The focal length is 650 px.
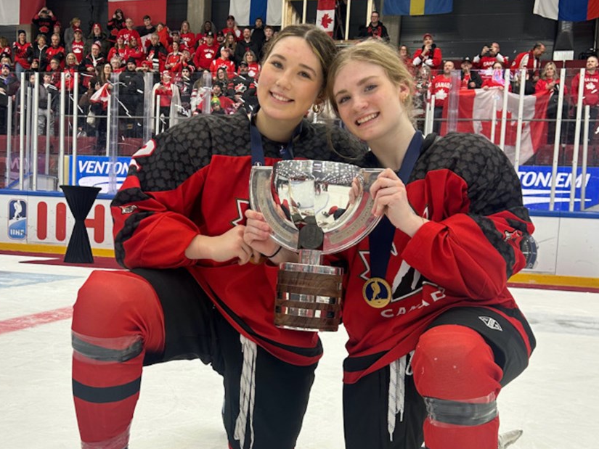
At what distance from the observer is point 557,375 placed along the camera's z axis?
94.4 inches

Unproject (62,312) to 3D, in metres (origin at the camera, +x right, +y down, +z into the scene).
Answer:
(-1.19, 0.44, 3.24)

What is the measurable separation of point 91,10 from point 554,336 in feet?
40.8

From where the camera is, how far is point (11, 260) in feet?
18.8

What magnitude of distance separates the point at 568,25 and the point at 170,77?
7.04 meters

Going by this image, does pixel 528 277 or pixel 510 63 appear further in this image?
pixel 510 63

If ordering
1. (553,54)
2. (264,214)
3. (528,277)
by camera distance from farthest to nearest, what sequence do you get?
(553,54), (528,277), (264,214)

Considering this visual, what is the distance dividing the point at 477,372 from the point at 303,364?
46 centimetres

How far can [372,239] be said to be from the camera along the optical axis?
4.28ft

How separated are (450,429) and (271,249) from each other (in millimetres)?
475

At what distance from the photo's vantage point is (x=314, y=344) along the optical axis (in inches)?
55.6

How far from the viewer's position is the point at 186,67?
33.3 feet

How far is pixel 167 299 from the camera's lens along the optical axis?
130 centimetres

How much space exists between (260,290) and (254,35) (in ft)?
31.8

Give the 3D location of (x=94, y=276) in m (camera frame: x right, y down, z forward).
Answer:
(-0.39, 0.10, 1.23)

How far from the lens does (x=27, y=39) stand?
480 inches

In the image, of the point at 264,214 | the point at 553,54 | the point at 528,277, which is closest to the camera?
the point at 264,214

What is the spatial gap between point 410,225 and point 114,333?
56 centimetres

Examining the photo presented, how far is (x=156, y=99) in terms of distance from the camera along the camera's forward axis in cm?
663

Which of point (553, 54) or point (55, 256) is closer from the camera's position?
point (55, 256)

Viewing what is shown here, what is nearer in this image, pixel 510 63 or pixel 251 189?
pixel 251 189

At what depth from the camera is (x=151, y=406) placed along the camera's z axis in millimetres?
1849

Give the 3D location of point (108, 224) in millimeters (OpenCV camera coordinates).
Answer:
(-1892, 0, 6394)
